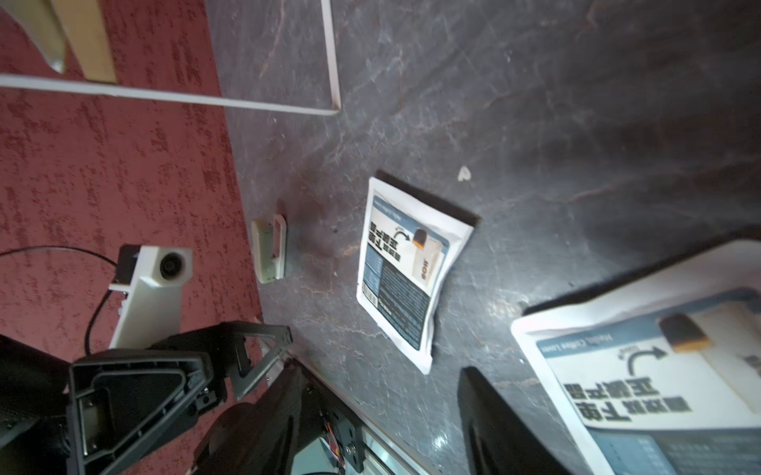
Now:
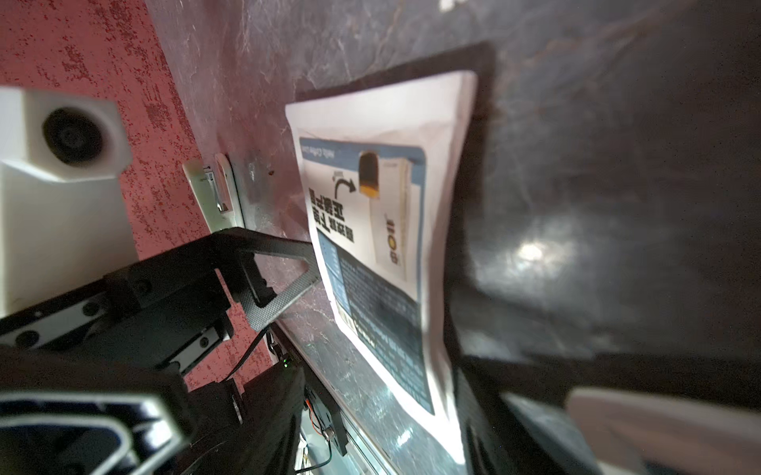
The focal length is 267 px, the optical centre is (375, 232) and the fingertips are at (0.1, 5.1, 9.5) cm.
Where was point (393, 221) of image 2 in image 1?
[428, 262]
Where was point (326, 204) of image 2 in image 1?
[384, 236]
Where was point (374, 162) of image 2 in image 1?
[424, 235]
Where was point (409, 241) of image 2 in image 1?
[432, 274]
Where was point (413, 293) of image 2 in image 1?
[428, 294]
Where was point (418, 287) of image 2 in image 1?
[431, 294]
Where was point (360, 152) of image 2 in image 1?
[417, 226]
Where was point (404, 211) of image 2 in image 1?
[434, 261]
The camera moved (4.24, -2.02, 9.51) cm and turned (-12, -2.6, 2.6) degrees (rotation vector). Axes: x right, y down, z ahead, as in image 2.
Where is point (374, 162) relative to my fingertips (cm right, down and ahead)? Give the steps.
Match in image 1: (424, 235)
Lens distortion: small
With the camera's turn undone = (424, 235) rotated by (12, 2.6, -2.6) degrees = (437, 176)
Shift in x = 437 - 374 = 63 px
Pixels from centre = 437 - 375 = 62 px
Depth = (focal length * move right - pixels from centre * move ahead) / shift = (267 * 4.24 - 62 * 9.51) / 63 = (1132.08 - 589.62) / 63 = 542.46 / 63 = 8.6 cm
Right of the camera: about 0.0 cm
Down from the camera: about -2.1 cm
Offset = (right, down, depth) - fingertips = (0.0, -2.1, 8.6) - (0.1, 5.1, 9.5) = (-0.1, -7.2, -0.9) cm
Between the fingers? no
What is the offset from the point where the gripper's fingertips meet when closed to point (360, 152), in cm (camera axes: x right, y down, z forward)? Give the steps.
Match in image 1: (417, 226)
Lens distortion: small
With the camera's turn undone = (417, 226) rotated by (12, 2.6, -2.6) degrees = (429, 166)
Shift in x = 429 - 360 = 69 px
Pixels from centre = 429 - 375 = 54 px
Depth = (focal length * move right - pixels from centre * move ahead) / shift = (267 * 4.24 - 54 * 9.51) / 69 = (1132.08 - 513.54) / 69 = 618.54 / 69 = 9.0 cm
Right of the camera: about -0.5 cm
Down from the camera: about -2.5 cm
Offset = (right, down, depth) - fingertips = (-0.5, -2.5, 9.0) - (0.1, 5.1, 9.5) = (-0.6, -7.6, -0.5) cm
Between the fingers? no
